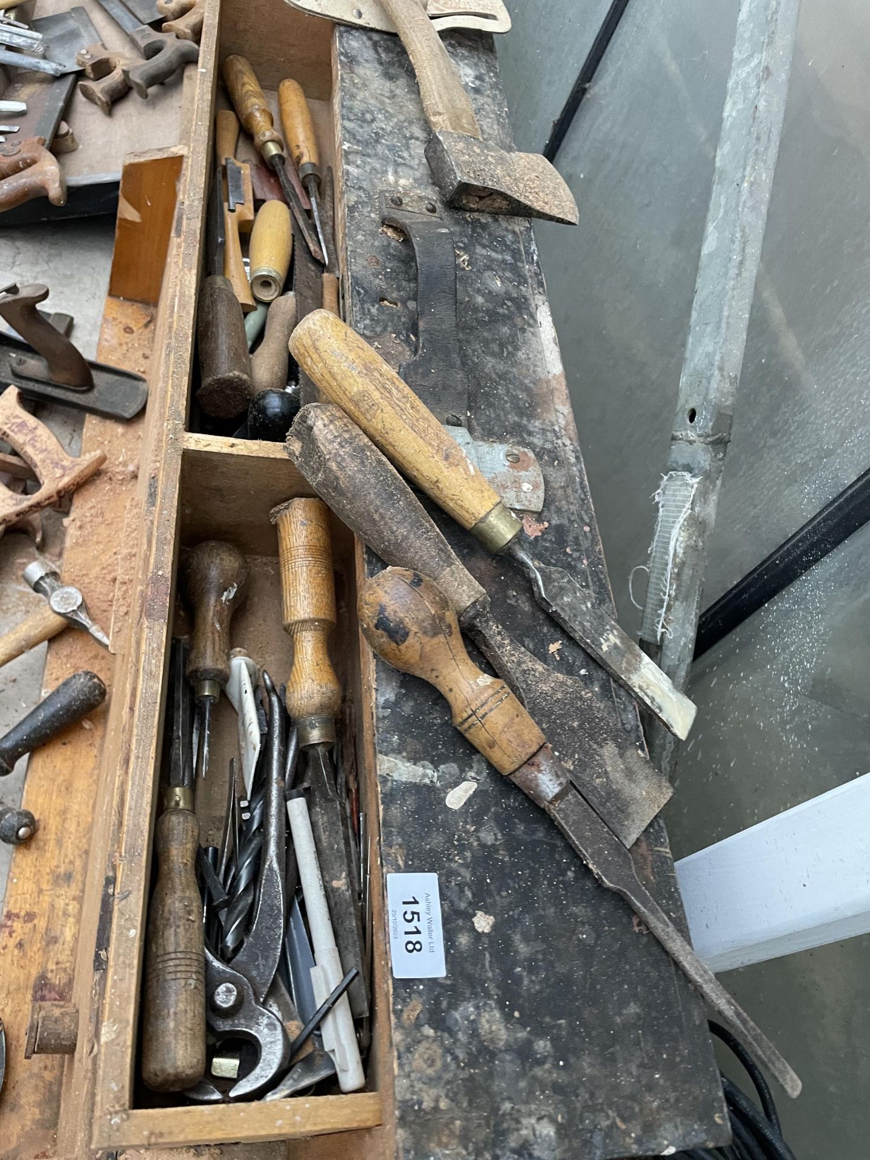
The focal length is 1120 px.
What would you say the width of the turned wooden handle at pixel column 174, row 962 is? Use m. Round it. Return JSON.
Answer:
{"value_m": 0.03}
What's the depth to the axe head at pixel column 498, row 179? Use m. Round it. Return JSON.
Answer:
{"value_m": 0.77}
From where this photo was taken, how far away is the turned wooden handle at pixel column 174, row 962? Use m. Round it. Return JSON.
Answer:
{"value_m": 0.55}
How do the metal tool blade at pixel column 660, row 924 and the turned wooden handle at pixel column 174, row 962 compare in size? Which is bigger? Return JSON.
Answer:
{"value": "metal tool blade"}
